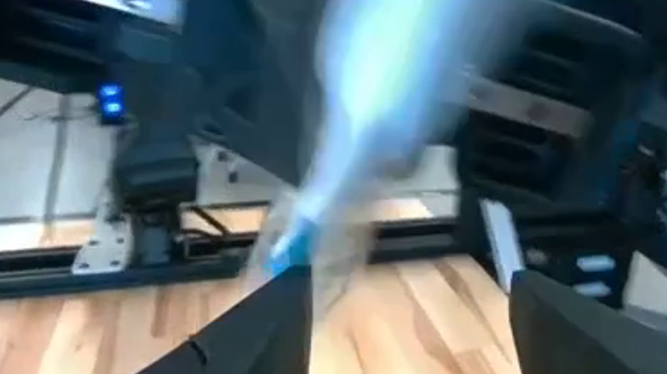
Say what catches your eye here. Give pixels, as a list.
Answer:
- blurred blue-and-clear toothbrush [382, 62]

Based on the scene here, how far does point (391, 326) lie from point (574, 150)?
495 mm

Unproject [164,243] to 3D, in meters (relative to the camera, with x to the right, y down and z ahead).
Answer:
(-0.192, 0.065, 0.675)

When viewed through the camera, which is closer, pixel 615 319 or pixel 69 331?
pixel 615 319

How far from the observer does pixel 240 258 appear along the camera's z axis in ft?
2.360

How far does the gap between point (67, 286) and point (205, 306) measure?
16.1 centimetres

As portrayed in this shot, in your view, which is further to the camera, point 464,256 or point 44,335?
point 464,256

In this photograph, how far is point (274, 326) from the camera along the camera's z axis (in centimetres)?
8.1

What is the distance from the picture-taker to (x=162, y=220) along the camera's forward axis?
0.668 metres

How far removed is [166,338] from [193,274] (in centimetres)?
9.9

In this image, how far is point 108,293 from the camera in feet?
2.294

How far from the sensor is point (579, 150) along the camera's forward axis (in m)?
0.175

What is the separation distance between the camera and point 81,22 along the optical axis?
175mm

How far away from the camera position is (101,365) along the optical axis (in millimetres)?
574

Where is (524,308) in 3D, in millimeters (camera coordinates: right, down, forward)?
(32, 21, 97)

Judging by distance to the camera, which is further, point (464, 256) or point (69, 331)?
point (464, 256)

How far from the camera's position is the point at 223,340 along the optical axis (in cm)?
7.6

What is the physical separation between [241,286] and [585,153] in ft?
1.917
